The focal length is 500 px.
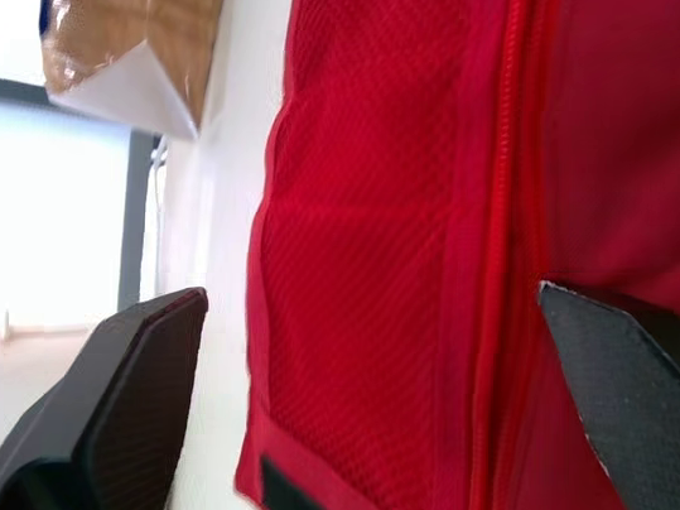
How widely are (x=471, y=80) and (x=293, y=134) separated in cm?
9.6

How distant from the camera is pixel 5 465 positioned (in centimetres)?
5.5

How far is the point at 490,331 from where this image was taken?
101 millimetres

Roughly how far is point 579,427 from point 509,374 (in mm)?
16

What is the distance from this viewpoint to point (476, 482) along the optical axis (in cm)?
10.1

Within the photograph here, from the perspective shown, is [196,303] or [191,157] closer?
[196,303]

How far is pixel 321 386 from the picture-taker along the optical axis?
0.162 metres

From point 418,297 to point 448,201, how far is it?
0.025m

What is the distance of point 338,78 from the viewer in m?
0.168

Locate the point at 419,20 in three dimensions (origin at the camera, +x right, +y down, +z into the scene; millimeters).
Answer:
(21, -62, 130)

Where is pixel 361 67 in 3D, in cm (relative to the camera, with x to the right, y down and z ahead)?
(0.7, -5.9, 15.5)

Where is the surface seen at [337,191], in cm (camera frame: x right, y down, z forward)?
(-0.1, -2.0, 15.9)

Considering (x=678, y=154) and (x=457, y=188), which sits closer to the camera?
(x=678, y=154)

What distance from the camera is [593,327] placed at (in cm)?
8.2

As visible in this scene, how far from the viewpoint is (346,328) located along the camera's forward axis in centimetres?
15.1

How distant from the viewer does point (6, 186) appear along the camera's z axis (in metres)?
0.638

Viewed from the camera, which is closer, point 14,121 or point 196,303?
point 196,303

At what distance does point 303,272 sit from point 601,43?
0.376ft

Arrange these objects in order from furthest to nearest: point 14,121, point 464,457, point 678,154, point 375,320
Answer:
point 14,121 → point 375,320 → point 464,457 → point 678,154

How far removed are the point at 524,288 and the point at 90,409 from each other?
79mm

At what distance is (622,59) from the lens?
0.087 m

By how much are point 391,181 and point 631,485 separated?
85 mm

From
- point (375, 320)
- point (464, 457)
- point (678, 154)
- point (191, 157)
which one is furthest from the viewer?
point (191, 157)
